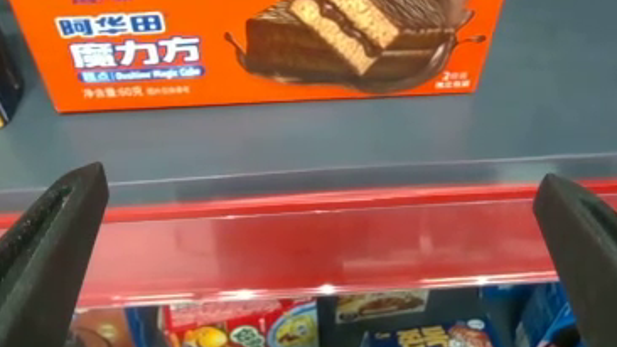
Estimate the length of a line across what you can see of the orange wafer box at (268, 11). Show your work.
Real size ≈ 17.5 cm
Edge pixels: (16, 11), (499, 11)
Apparent size = 499 - 16 = 483 px
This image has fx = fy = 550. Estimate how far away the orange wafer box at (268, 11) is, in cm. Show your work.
Depth = focal length · real size / apparent size = 550 · 17.5 / 483 = 19.9 cm
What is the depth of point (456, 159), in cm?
21.1
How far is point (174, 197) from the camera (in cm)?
20.8
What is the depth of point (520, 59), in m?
0.249
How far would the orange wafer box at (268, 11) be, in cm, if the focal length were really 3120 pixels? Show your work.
Depth = focal length · real size / apparent size = 3120 · 17.5 / 483 = 113.0 cm
